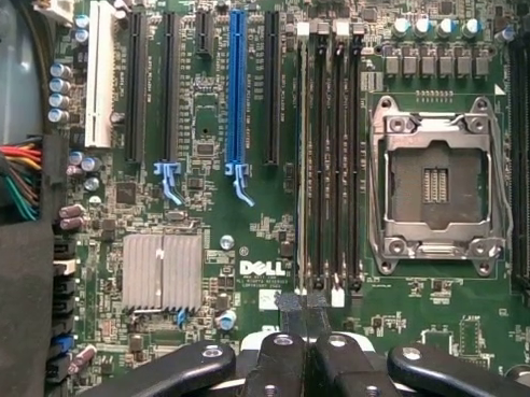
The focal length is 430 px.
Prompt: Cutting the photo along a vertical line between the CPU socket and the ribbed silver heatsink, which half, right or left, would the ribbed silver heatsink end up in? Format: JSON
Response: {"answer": "left"}

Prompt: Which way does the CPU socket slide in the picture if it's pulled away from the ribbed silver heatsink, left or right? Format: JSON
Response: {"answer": "right"}

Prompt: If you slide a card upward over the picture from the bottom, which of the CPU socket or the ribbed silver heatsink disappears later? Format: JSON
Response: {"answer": "the CPU socket"}

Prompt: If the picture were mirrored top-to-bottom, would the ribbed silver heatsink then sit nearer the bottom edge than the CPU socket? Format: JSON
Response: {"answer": "no"}

